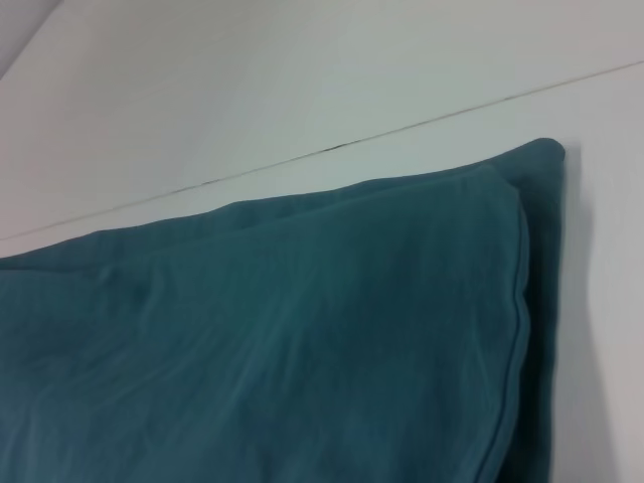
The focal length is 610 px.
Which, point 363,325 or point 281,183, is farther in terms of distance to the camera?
point 281,183

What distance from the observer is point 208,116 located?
535 millimetres

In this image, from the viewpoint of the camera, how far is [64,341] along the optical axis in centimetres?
42.5

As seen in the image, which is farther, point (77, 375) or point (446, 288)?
point (77, 375)

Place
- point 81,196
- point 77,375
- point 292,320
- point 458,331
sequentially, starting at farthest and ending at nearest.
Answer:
point 81,196 → point 77,375 → point 292,320 → point 458,331

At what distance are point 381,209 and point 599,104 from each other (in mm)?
124

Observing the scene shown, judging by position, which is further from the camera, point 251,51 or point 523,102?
point 251,51

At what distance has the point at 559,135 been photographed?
0.32m

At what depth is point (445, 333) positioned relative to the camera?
273mm

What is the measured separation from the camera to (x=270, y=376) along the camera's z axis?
1.016 feet

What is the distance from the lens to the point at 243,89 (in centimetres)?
53.4

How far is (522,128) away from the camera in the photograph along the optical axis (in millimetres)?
332

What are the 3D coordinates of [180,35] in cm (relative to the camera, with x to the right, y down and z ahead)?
(-16.6, -23.7, 69.8)

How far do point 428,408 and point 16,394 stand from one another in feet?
0.97

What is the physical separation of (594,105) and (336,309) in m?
0.17

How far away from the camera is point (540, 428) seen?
233 millimetres

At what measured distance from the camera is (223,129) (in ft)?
1.66

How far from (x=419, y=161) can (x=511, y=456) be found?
18.0 centimetres

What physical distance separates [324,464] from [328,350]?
0.184 ft

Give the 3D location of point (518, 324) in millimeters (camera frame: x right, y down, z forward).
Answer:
(81, 34, 260)

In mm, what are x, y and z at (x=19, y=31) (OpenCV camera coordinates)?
(-530, -367, 1060)

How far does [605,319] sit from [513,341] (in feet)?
0.12

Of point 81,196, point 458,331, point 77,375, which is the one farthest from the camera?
point 81,196
